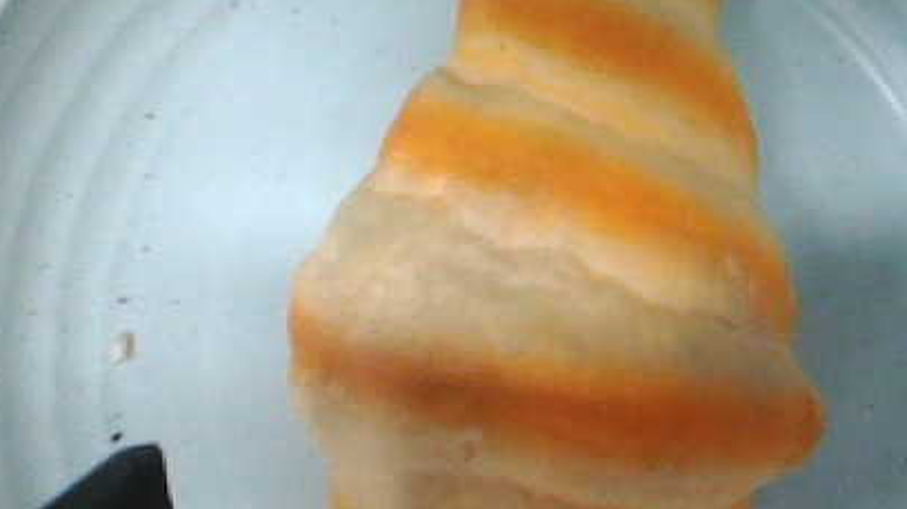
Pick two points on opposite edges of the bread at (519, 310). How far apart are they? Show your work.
True size ~ 7.7 cm
Edges: (295, 362), (780, 251)
Size in pixels = sqrt((780 - 295)**2 + (362 - 251)**2) = 498 px
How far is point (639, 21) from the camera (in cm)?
17.2
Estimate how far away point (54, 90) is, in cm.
17.3
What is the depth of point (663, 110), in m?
0.166
